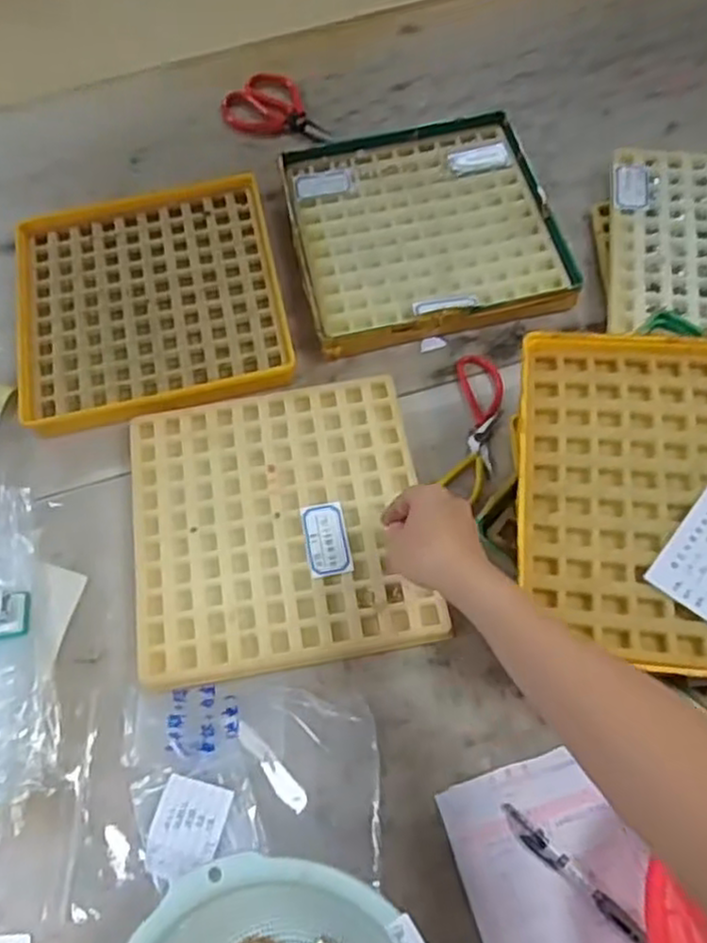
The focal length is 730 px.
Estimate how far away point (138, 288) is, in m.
0.764
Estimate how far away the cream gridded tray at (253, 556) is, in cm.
65.3
